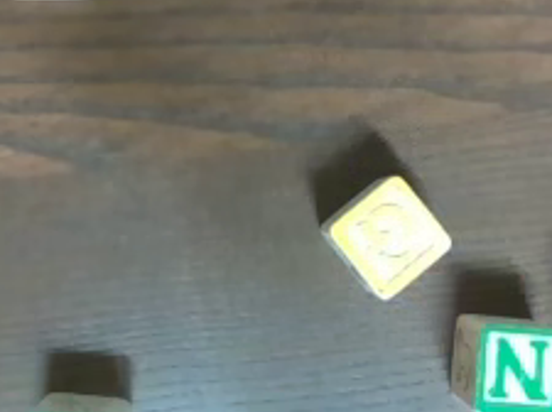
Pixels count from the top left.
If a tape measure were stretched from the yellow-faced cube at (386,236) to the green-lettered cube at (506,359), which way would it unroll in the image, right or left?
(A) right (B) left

A

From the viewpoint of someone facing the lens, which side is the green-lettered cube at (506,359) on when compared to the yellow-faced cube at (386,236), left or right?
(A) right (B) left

B

